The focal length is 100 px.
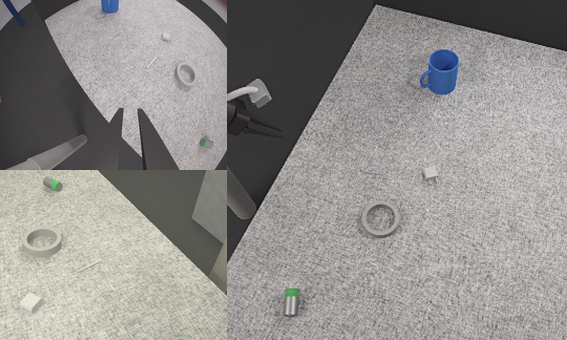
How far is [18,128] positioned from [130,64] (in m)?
1.658

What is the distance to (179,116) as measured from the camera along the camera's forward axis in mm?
296

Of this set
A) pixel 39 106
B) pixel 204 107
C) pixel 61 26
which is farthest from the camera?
pixel 39 106

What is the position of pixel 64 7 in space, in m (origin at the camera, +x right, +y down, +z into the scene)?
(-0.335, -0.495, 0.492)

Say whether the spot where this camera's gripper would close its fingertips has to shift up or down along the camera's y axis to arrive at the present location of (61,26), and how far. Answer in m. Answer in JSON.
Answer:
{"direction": "up", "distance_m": 0.330}

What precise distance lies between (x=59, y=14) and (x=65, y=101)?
32.48 inches

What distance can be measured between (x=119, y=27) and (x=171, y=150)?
52.8 cm

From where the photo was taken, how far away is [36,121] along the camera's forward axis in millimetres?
960

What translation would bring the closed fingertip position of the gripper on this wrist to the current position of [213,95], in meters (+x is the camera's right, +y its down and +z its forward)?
(0.416, 0.020, 0.180)

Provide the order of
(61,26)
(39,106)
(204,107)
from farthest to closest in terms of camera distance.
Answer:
1. (39,106)
2. (61,26)
3. (204,107)

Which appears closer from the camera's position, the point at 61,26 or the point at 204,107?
the point at 204,107

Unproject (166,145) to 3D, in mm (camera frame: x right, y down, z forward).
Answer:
(168, 202, 272)

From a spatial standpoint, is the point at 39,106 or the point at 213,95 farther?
the point at 39,106

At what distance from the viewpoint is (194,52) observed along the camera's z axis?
37.0 centimetres

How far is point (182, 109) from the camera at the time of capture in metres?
0.302

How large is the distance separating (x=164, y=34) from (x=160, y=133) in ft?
1.302

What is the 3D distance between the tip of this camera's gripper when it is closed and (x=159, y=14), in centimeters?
57.3

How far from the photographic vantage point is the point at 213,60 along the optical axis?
357mm

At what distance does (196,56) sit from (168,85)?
0.243 m

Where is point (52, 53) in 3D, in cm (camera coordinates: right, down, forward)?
(-83.5, -42.0, 120.4)

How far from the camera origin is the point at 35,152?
2.784 ft

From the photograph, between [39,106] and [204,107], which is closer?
[204,107]

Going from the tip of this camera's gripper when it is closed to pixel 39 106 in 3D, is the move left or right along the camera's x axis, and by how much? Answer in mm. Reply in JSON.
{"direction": "left", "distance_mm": 916}

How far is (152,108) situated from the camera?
12.22 inches

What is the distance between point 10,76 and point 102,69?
1933 mm

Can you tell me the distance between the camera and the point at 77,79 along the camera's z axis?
347 millimetres

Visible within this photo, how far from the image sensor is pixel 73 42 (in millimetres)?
396
